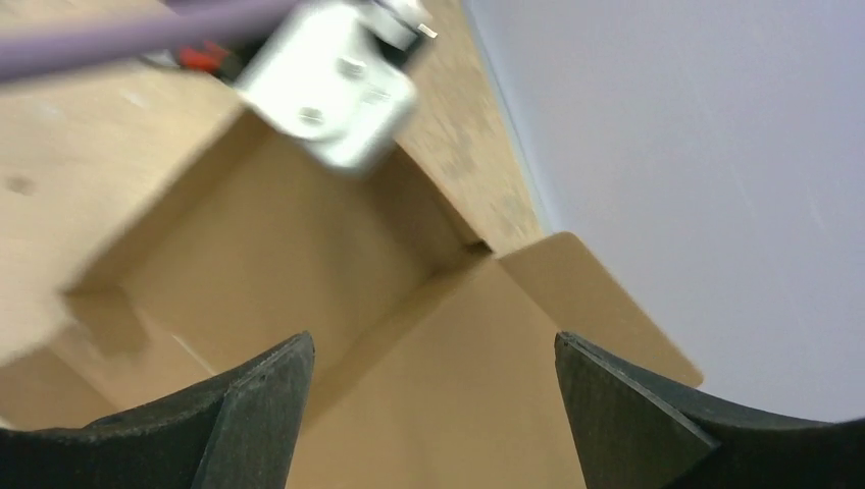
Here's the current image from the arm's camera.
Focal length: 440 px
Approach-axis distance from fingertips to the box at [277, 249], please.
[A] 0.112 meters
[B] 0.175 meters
B
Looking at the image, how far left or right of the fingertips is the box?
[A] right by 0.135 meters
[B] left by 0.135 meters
B
